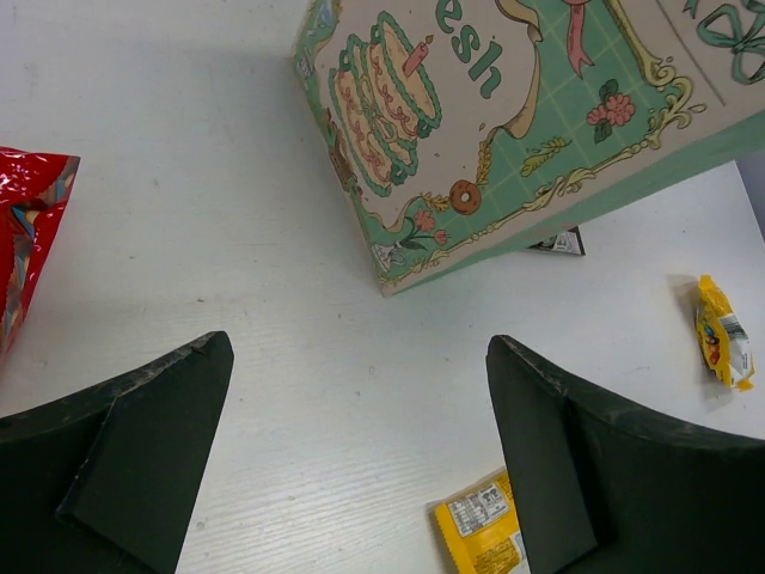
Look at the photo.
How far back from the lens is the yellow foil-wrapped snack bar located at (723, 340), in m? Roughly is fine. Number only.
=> 0.50
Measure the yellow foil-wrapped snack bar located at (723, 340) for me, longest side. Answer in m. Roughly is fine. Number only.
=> 0.12
